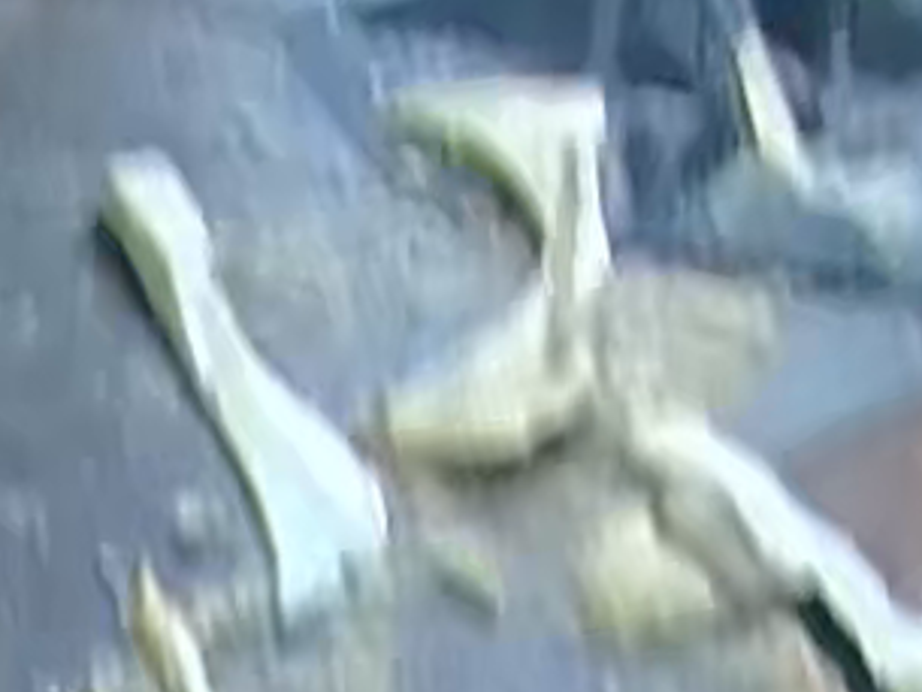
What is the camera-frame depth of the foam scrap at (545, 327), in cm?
85.8
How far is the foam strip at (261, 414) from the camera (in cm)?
81.6
